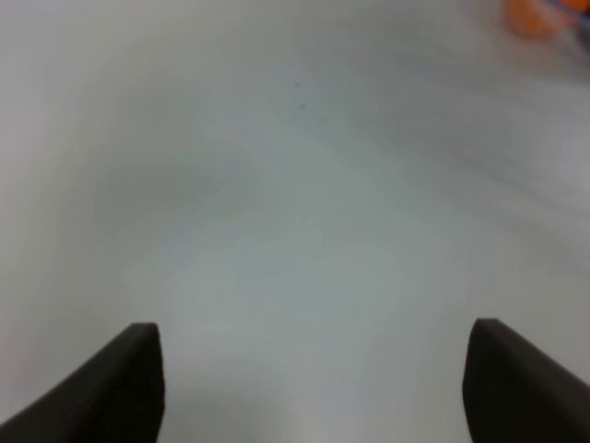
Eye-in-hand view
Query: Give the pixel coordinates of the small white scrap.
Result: Can't see any small white scrap
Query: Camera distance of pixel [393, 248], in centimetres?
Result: 43.4
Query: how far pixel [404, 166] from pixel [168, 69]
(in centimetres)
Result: 22.5
